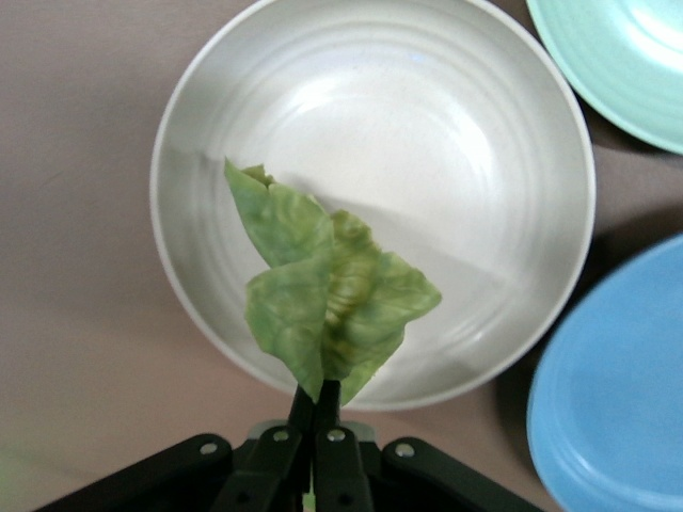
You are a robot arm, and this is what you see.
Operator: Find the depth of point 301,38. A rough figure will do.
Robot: 175 millimeters
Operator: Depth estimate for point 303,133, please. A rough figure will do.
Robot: 195 millimeters
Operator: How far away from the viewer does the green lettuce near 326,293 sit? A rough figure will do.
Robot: 142 millimeters
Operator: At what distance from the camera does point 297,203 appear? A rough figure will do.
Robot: 148 millimeters
